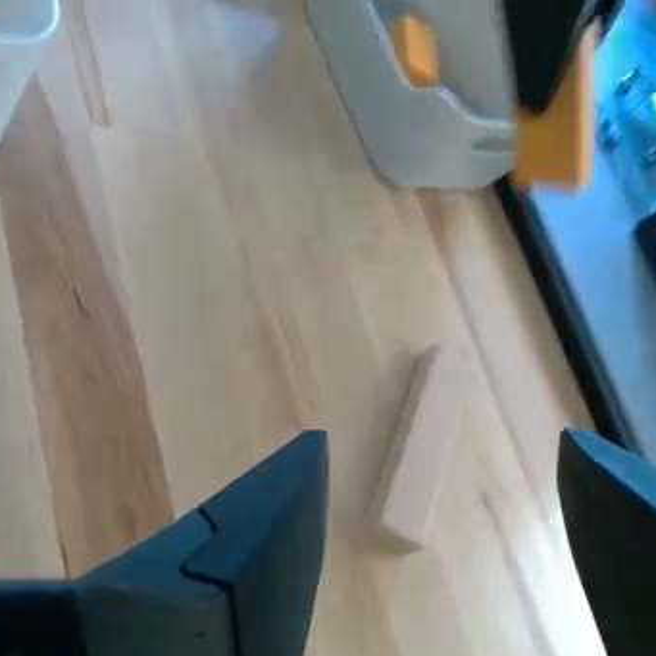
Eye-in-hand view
Shift needed to aim at the plain light-wood plank at (x=410, y=472), excluding any forward motion in inches? left by 0.0 inches; down by 4.9 inches
Distance of the plain light-wood plank at (x=410, y=472) from the lens in inches? 13.1 inches
